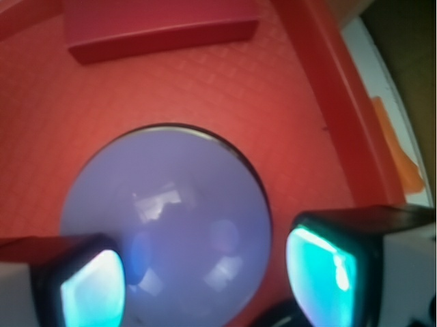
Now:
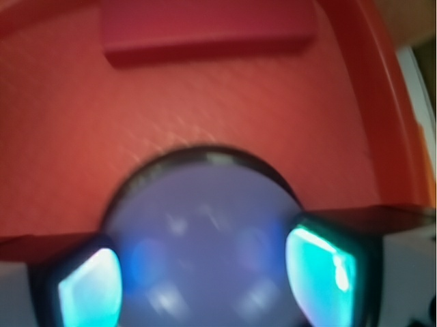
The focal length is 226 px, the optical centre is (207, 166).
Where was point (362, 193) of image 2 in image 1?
[322, 164]
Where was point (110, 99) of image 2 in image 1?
[77, 91]
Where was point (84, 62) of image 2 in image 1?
[54, 62]
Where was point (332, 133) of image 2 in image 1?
[285, 108]
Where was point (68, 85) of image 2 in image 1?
[41, 82]
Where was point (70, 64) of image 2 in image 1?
[43, 64]
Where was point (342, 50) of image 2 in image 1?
[288, 32]
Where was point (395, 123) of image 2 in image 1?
[342, 90]
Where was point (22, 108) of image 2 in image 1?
[1, 105]
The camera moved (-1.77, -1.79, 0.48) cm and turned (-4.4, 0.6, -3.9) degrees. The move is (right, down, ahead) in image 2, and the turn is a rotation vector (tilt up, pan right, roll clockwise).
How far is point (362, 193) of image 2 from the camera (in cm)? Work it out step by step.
Match in image 1: (322, 164)
Lens distortion: too large to triangulate
Depth ≈ 9.9 cm
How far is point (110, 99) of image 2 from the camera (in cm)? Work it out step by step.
Match in image 1: (77, 91)
Lens distortion: too large to triangulate
Depth ≈ 9.1 cm
